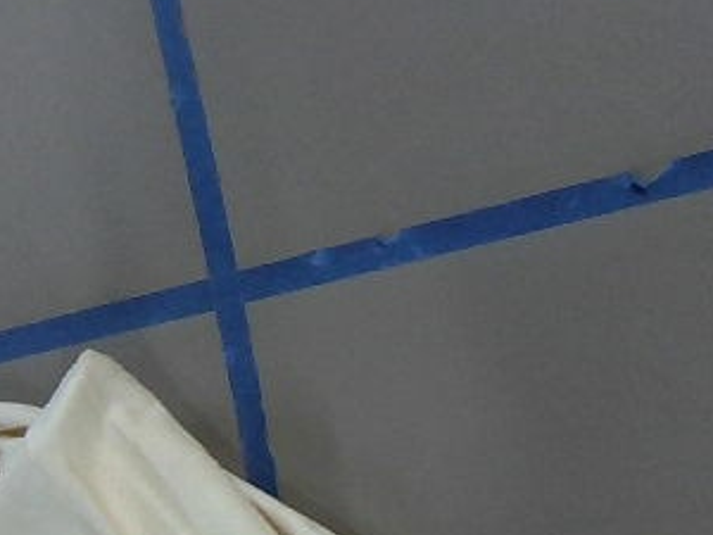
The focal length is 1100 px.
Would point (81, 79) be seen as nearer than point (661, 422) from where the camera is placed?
No

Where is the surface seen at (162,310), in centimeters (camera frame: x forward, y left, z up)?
(34.3, 5.9, -1.3)

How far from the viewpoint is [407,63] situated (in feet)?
1.026

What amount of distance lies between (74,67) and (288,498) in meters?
0.151

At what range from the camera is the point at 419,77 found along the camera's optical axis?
0.311 m

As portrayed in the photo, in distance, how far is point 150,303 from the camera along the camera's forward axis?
34.4cm

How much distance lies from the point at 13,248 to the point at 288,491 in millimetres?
121

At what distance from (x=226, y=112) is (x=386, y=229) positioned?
2.48 inches

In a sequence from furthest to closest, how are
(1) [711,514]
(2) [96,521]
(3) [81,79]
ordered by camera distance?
(3) [81,79] > (2) [96,521] > (1) [711,514]

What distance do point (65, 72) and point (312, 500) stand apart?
6.15 inches

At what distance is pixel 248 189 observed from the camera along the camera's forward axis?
332 mm

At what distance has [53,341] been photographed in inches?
14.10

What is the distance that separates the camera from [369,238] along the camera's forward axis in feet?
1.035

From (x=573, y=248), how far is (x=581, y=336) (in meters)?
0.024

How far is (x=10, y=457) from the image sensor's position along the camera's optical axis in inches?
13.54

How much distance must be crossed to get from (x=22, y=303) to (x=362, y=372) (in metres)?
0.119

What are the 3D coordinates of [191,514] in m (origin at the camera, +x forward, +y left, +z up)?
(0.319, 0.047, -0.071)

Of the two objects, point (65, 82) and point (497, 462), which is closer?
point (497, 462)

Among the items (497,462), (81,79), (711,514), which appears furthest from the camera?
(81,79)

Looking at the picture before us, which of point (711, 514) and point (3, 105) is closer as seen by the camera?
point (711, 514)

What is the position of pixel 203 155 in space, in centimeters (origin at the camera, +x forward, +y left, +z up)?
(33.8, 4.6, 3.4)

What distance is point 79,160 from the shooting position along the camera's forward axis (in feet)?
1.166

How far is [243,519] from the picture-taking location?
0.314m
